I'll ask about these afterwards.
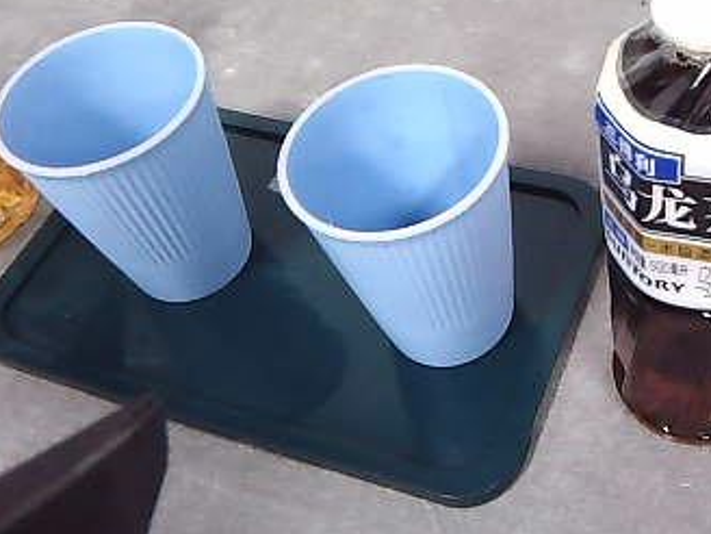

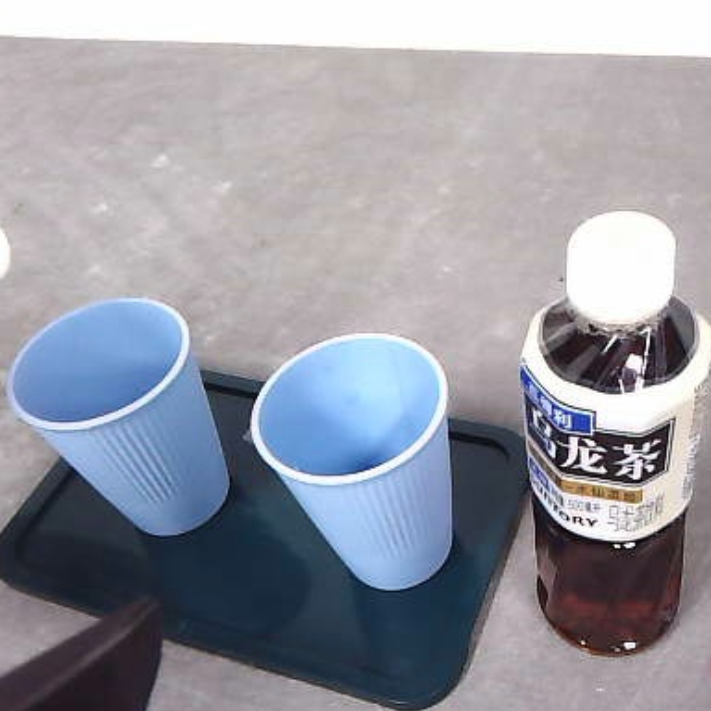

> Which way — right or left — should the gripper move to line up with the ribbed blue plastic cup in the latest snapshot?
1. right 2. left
2
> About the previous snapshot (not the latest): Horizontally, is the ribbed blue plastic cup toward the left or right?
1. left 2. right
1
